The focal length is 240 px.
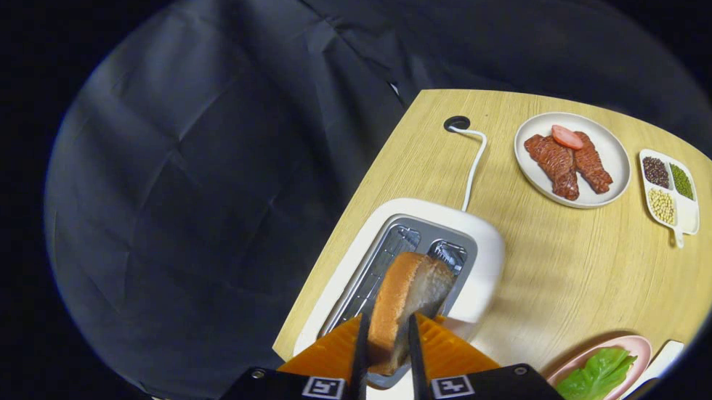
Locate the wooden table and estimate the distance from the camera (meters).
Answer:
(572, 269), 0.192 meters

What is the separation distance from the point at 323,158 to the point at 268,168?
8.12 inches

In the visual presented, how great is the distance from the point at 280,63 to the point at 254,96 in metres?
0.145

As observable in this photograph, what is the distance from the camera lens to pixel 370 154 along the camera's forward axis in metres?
0.844

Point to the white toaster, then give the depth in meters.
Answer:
[481,258], 0.133 meters

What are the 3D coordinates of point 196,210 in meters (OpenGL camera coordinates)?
(-0.456, -0.020, -0.567)

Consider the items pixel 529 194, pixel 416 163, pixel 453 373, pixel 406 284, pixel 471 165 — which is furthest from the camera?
pixel 416 163

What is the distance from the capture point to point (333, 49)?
0.603 meters

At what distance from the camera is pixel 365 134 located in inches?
31.95

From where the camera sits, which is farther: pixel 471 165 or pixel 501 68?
pixel 501 68

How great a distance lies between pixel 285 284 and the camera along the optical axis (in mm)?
817

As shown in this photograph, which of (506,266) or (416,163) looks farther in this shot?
(416,163)

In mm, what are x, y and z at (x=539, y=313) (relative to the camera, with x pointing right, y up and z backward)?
(217, -154, -191)

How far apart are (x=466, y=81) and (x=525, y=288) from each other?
0.707 metres

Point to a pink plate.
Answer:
[633, 348]

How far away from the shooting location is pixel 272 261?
0.768 meters

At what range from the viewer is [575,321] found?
0.153 meters

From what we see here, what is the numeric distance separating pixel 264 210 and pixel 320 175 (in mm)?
236

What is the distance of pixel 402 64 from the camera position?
682 mm

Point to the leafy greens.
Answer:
(595, 378)

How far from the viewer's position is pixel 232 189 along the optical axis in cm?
63.1
